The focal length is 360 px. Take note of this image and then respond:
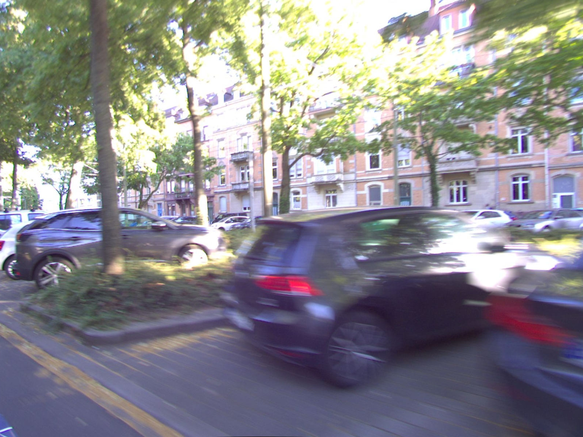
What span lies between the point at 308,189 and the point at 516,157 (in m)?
19.5

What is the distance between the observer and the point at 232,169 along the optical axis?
48035mm

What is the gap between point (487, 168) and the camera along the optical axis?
1237 inches

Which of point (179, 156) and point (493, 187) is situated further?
point (179, 156)

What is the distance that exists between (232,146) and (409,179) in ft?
77.2

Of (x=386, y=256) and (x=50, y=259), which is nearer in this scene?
(x=386, y=256)

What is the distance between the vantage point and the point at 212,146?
5027 cm

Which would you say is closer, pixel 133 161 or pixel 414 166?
pixel 133 161

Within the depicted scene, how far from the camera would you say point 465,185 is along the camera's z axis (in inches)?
1483

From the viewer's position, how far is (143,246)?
24.1 ft

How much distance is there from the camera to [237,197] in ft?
156

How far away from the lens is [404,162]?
35756 millimetres

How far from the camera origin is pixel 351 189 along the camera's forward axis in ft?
126

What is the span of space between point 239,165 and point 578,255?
46.4 metres

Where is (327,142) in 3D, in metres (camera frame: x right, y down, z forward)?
(2.31, -4.85, 24.18)

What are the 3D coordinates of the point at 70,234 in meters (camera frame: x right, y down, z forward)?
(-4.32, 0.30, 6.82)

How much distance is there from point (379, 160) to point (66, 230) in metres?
33.3

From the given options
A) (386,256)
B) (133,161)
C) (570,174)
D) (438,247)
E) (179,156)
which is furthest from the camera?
(179,156)

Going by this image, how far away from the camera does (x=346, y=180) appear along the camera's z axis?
38728 millimetres

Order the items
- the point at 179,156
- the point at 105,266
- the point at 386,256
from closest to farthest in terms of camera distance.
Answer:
the point at 386,256, the point at 105,266, the point at 179,156

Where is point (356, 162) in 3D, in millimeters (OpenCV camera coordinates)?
(6618, -5586, 38269)

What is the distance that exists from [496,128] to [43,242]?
33404mm

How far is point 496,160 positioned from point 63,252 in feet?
107
